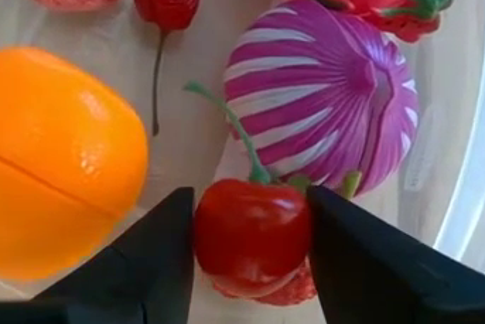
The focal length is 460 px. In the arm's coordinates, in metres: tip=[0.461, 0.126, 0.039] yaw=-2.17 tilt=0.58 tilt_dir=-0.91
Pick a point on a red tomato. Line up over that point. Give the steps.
Red tomato: at (252, 217)
Spot straight below the gripper: (257, 205)
Offset right in the image ≈ -0.007 m
Offset up in the image ≈ -0.002 m
Image right, in the arm's axes = (cos(yaw), sin(yaw)) = (cos(-2.17), sin(-2.17)) = (-0.564, -0.826)
Image up, in the arm's axes = (-sin(yaw), cos(yaw)) = (0.826, -0.564)
Move = offset right × image right + offset up × image up = -0.007 × (-0.564, -0.826) + (-0.002) × (0.826, -0.564) = (0.002, 0.007) m
Goal = tip + move = (0.461, 0.126) + (0.002, 0.007) = (0.463, 0.133) m
Distance to move = √(0.002² + 0.007²) = 0.007 m
Lined up before moving (within 0.02 m)? 0.007 < 0.02, so yes
